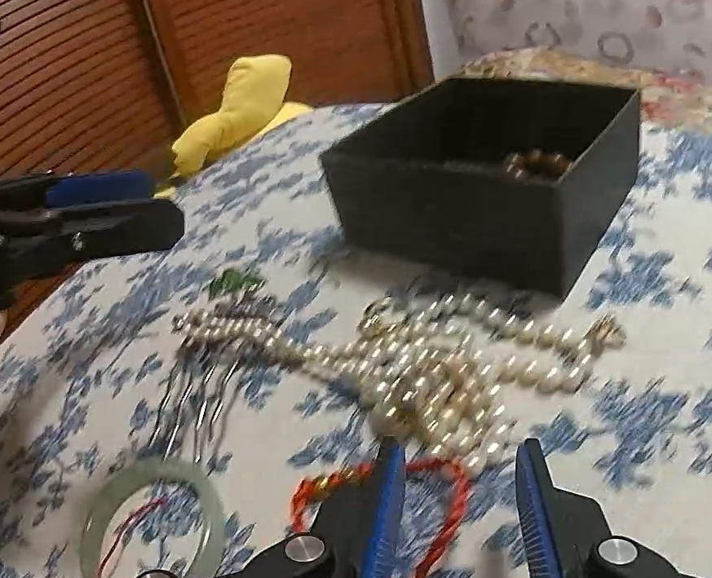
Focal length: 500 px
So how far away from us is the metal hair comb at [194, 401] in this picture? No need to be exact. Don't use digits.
Twenty-two centimetres

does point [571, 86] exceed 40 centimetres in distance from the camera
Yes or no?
No

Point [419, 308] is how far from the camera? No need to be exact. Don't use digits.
Twenty-two centimetres

